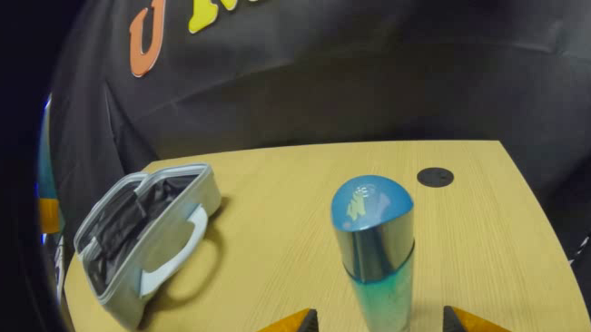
Looking through the camera, the point at x=350, y=13 is about 21 inches away.
The photo places the point at x=313, y=133 at a depth of 28 inches.
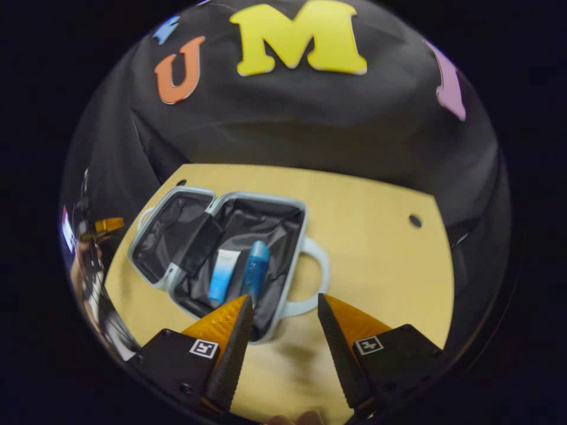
Looking through the camera, the point at x=228, y=114 is about 22 inches away.
The photo places the point at x=352, y=343 at a depth of 3 inches.
